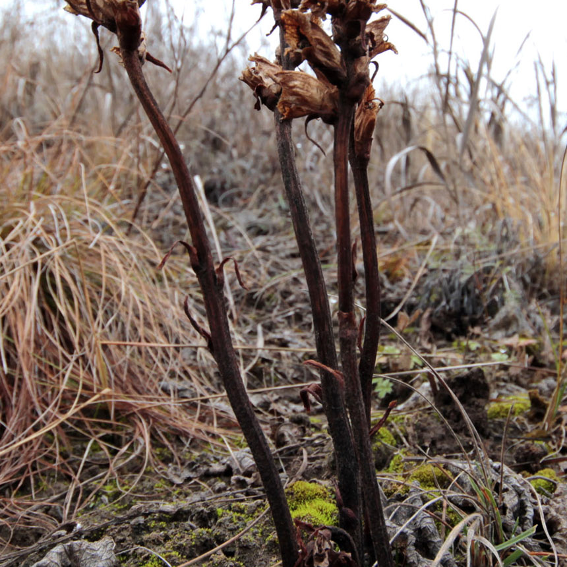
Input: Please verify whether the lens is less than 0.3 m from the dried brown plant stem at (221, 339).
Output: Yes.
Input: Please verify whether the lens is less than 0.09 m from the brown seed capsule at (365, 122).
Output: No.
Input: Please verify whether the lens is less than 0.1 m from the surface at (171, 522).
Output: No.
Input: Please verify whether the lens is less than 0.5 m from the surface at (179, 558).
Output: Yes.
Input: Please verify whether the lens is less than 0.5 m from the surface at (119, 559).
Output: Yes.
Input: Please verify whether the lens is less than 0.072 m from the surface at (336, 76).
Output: No.
